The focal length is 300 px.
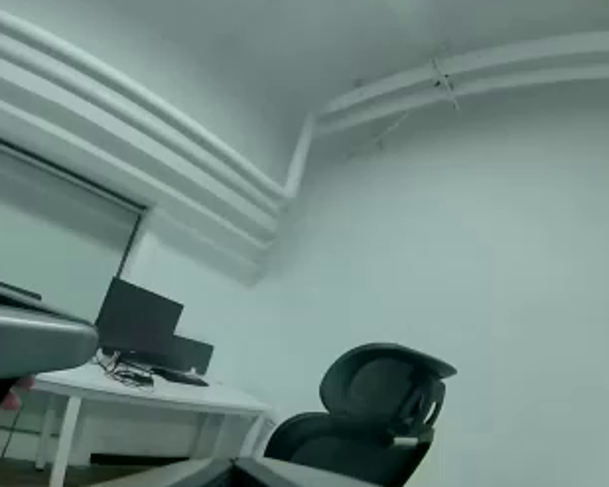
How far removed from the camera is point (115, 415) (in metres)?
1.395

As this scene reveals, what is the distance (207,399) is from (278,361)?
0.670m

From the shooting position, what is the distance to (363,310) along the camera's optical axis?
67.93 inches

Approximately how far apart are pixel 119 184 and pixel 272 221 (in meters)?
1.106

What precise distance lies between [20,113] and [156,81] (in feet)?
2.643

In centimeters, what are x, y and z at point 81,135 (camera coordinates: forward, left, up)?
(139.8, 119.9, 68.9)

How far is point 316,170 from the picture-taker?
8.768ft

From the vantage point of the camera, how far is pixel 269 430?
5.179ft

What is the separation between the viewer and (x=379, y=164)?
219.3 cm

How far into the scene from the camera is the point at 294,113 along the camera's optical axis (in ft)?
8.218

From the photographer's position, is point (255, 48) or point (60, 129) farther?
point (255, 48)

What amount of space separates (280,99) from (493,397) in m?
2.378

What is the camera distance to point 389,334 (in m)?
1.553

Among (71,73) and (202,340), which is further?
(202,340)

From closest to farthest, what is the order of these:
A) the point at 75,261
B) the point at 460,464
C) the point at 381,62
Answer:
the point at 460,464
the point at 75,261
the point at 381,62

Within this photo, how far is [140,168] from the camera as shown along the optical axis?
5.437 ft

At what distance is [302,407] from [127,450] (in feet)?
4.099

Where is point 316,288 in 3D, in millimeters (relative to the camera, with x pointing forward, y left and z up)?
(2049, -85, -304)

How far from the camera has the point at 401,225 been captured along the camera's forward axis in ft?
6.037

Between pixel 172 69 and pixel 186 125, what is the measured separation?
600mm

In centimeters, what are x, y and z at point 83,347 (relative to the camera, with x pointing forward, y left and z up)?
(11.7, 11.1, -5.0)

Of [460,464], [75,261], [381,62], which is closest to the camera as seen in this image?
[460,464]

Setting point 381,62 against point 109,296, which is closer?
point 109,296
